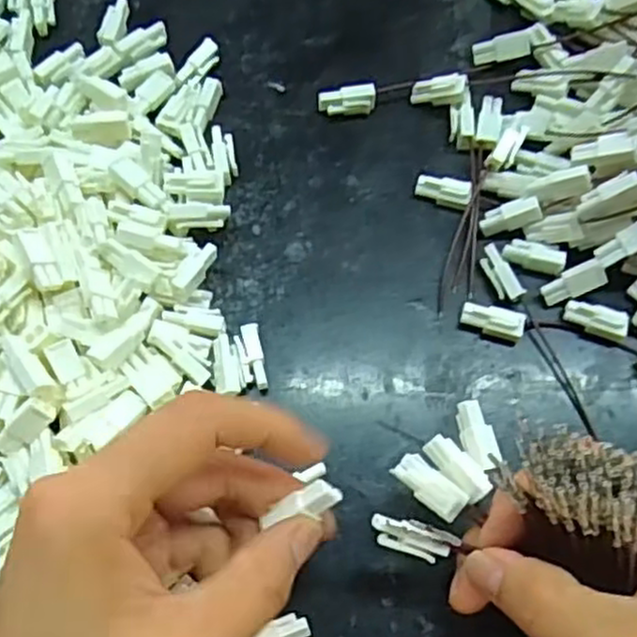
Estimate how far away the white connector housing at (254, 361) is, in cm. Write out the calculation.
Endpoints: (248, 323), (262, 391)
Actual size ≈ 2.7 cm
Size in the image = √((262 - 248)² + (391 - 323)²) = 69 px
Focal length ≈ 730 px
Distance = focal length · actual size / size in the image = 730 · 2.7 / 69 = 28.6 cm
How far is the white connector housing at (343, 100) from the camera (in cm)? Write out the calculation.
Endpoints: (317, 102), (376, 98)
Actual size ≈ 2.7 cm
Size in the image = √((376 - 317)² + (102 - 98)²) = 59 px
Distance = focal length · actual size / size in the image = 730 · 2.7 / 59 = 33.4 cm
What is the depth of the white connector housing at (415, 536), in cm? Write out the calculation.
Endpoints: (370, 522), (452, 552)
Actual size ≈ 2.7 cm
Size in the image = √((452 - 370)² + (552 - 522)²) = 87 px
Distance = focal length · actual size / size in the image = 730 · 2.7 / 87 = 22.7 cm
